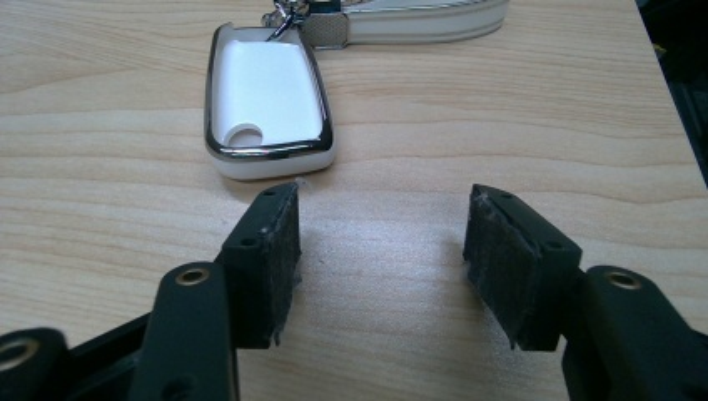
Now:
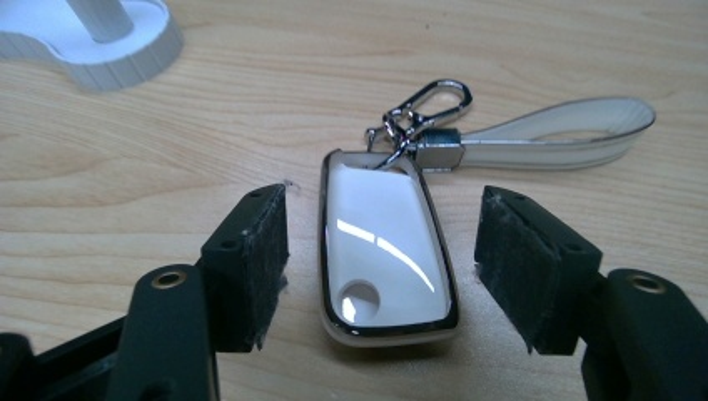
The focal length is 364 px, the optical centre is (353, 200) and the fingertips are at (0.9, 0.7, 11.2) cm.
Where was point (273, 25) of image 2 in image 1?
out of view
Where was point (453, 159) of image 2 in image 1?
[340, 33]
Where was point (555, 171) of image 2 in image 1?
[437, 43]
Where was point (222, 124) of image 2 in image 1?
[123, 22]
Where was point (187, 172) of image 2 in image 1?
[86, 63]
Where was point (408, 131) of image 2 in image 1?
[294, 5]
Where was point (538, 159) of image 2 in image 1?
[417, 28]
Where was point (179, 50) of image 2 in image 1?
out of view
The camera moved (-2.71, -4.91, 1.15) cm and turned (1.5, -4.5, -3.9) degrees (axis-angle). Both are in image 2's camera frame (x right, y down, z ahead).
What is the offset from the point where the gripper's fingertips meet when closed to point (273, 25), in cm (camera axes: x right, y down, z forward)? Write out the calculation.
Match in image 1: out of view, so can't triangulate
Estimated depth ≈ 20.0 cm
Right of the camera = (x - centre x) * depth / focal length = (273 - 353) * 20.0 / 364 = -4.4 cm
Down from the camera = (y - centre y) * depth / focal length = (25 - 200) * 20.0 / 364 = -9.6 cm
Offset = (right, down, depth) - fingertips = (-4.4, -9.6, 20.0) - (0.9, 0.7, 11.2) = (-5.3, -10.3, 8.8) cm
Would closing now pinch that exact spot? no
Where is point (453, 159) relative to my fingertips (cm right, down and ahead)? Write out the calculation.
Match in image 1: (340, 33)
Lens distortion: small
With the camera's turn undone = (340, 33) rotated by (-1.5, 4.5, 3.9) degrees = (380, 45)
Shift in y = 45 - 159 = -114 px
Pixels from centre = 45 - 200 = -155 px
Depth = (focal length * move down - pixels from centre * move ahead) / shift = (364 * (-4.91) - (-155) * 1.15) / (-114) = (-1787.24 - (-178.25)) / (-114) = -1608.99 / (-114) = 14.1 cm
Right of the camera = (x - centre x) * depth / focal length = (453 - 353) * 14.1 / 364 = 3.9 cm
Down from the camera = (y - centre y) * depth / focal length = (159 - 200) * 14.1 / 364 = -1.6 cm
Offset = (right, down, depth) - fingertips = (3.9, -1.6, 14.1) - (0.9, 0.7, 11.2) = (3.0, -2.3, 2.9) cm
Would closing now pinch that exact spot? no
